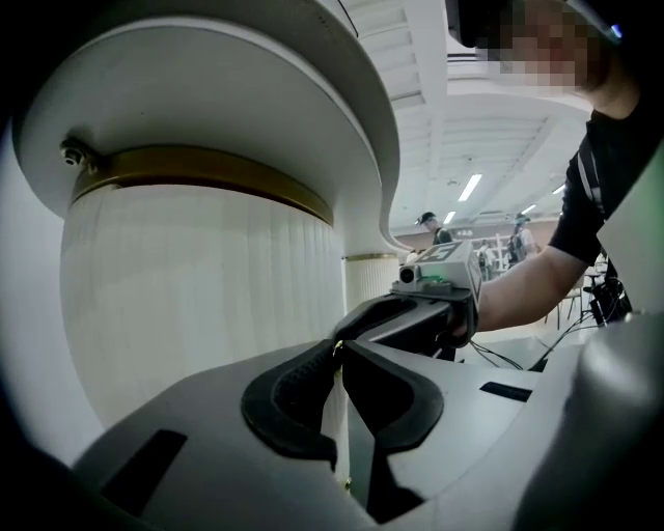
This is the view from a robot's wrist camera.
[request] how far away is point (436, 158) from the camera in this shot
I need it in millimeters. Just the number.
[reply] 2196
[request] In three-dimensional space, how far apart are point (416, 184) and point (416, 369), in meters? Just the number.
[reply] 4.015
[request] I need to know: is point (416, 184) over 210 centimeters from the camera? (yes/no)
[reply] Yes.
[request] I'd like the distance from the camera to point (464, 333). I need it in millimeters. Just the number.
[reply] 133
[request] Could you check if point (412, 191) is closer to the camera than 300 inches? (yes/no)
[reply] Yes.
